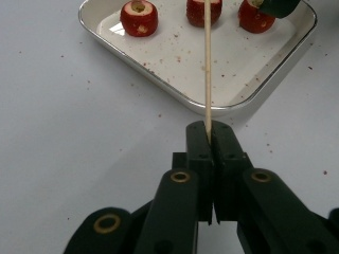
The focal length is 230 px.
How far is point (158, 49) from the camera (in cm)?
17.8
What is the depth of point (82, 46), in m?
0.18
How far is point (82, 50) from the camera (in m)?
0.18
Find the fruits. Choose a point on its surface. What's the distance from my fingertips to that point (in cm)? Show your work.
Where the fingertips would meet: at (203, 140), depth ≈ 11.2 cm
Fruits: at (138, 17), depth ≈ 17.0 cm
Forward = object depth − fingertip depth = 17.0 − 11.2 = 5.8 cm
Right of the fingertips ≈ -4.3 cm
Down from the fingertips ≈ -8.8 cm
Straight-line distance = √(forward² + right² + down²) = √(5.8² + (-4.3)² + (-8.8)²) = 11.4 cm
